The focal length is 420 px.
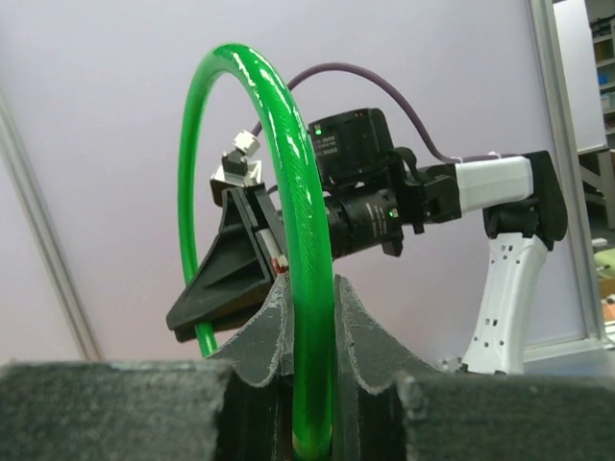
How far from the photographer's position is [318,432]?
10.5 centimetres

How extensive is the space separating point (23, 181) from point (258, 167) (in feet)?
2.308

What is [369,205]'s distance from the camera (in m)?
0.355

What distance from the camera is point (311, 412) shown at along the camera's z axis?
105mm

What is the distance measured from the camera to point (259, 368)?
7.2cm

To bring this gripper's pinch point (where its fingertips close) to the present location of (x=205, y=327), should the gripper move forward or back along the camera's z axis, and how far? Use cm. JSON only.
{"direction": "forward", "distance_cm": 15.4}

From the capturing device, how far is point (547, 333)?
0.773 m

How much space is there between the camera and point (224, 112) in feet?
2.594

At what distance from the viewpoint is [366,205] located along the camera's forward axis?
1.164 feet

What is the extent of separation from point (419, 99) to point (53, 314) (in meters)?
0.858

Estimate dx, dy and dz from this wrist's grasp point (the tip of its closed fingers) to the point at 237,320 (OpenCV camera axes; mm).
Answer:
(-57, 50, 169)

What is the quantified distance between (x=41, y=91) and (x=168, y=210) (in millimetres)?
339

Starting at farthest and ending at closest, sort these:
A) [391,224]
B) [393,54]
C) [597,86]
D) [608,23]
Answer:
[608,23]
[597,86]
[393,54]
[391,224]

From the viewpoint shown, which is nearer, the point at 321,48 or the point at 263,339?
the point at 263,339

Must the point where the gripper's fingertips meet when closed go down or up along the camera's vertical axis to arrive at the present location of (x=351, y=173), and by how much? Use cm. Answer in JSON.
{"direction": "up", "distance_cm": 6.7}

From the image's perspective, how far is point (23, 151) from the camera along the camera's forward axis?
33.94 inches

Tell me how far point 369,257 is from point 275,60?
1.325 feet

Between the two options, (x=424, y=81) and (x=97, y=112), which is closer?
(x=424, y=81)

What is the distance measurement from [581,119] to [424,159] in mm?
3395

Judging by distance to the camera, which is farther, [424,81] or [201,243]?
[201,243]

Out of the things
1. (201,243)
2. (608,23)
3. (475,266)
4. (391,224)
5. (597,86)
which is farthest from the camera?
(608,23)

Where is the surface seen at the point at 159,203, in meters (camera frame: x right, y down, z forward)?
(-0.295, -0.055, 0.845)

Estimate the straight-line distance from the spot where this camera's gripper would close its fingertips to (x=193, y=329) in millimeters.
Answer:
186

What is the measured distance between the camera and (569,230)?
0.725 meters

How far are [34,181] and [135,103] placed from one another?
0.926ft

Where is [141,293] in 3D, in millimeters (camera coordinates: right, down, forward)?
(-351, 134, 892)

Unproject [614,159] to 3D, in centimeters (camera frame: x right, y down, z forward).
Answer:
(266.9, -61.5, 349.0)
